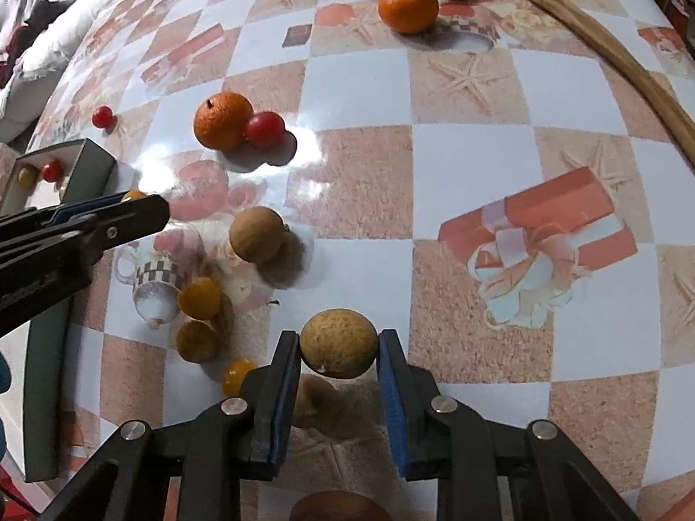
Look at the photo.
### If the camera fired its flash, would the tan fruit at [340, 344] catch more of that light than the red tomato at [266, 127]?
yes

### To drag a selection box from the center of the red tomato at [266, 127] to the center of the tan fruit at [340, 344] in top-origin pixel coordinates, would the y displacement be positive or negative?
positive

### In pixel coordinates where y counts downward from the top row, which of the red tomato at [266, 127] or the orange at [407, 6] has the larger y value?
the red tomato

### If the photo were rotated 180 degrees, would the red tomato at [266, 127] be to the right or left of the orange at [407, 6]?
right

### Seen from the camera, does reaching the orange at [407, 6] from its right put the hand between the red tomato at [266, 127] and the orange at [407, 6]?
no

